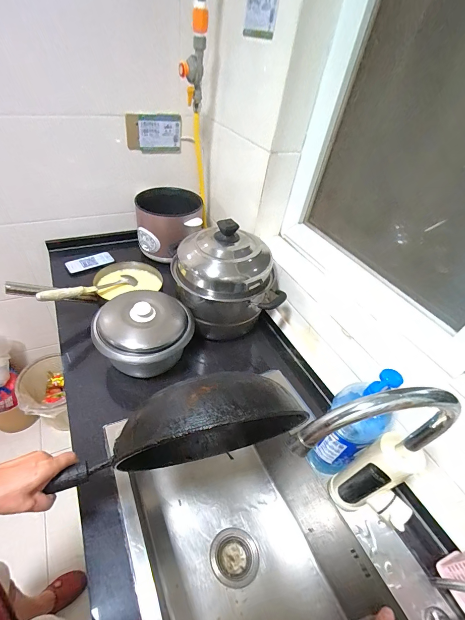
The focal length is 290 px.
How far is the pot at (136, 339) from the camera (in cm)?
71.0
